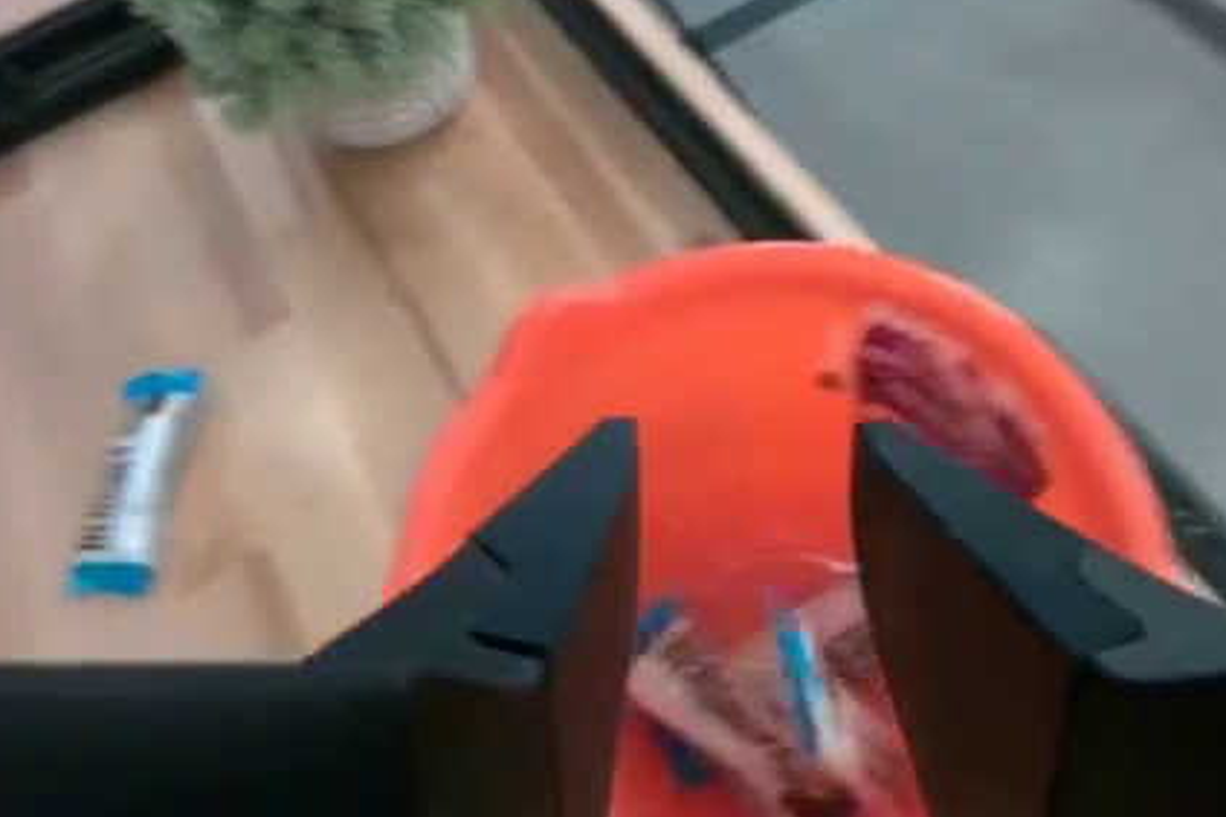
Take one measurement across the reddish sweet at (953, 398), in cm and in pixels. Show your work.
Actual span ≈ 5.5 cm
Endpoints: (857, 345), (1039, 446)
Span in the image = √((1039 - 857)² + (446 - 345)²) = 208 px
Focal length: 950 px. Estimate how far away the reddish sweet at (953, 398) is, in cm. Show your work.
Depth = focal length · actual span / span in the image = 950 · 5.5 / 208 = 25.1 cm
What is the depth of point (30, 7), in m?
0.574
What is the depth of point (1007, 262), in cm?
134.6
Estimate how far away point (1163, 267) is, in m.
1.309
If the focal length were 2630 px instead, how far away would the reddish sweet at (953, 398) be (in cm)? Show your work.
Depth = focal length · actual span / span in the image = 2630 · 5.5 / 208 = 69.5 cm
